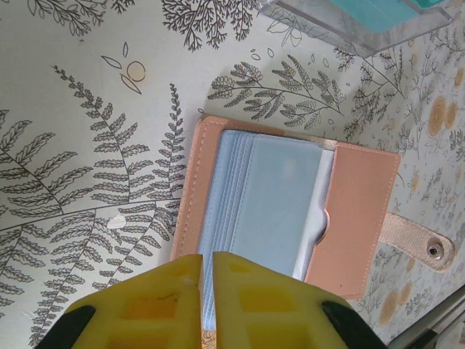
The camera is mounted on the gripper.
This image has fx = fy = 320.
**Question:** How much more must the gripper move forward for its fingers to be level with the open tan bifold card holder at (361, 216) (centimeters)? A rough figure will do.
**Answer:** Roughly 10 cm.

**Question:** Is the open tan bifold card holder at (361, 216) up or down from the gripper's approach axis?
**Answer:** Down.

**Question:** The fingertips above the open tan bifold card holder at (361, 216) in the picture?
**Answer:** No.

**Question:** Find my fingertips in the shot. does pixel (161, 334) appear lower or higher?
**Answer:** Lower.

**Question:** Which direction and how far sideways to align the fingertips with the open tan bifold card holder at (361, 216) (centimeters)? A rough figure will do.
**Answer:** Right 10 cm.

